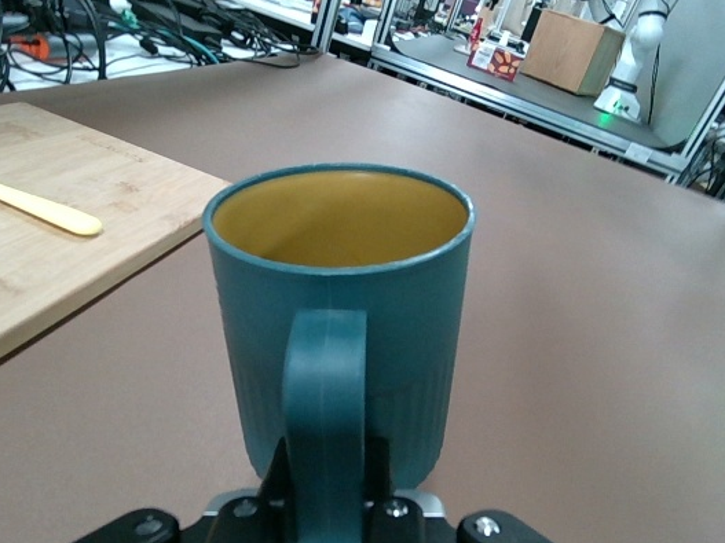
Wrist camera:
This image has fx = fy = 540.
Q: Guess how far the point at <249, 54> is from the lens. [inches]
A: Around 44.9 inches.
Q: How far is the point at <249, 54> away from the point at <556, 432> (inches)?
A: Around 41.2 inches.
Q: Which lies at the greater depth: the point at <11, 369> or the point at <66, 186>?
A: The point at <66, 186>.
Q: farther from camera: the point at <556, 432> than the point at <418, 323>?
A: Yes.
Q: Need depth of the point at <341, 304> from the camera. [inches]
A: Around 4.9 inches.
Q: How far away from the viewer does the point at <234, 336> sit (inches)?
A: Around 5.7 inches.
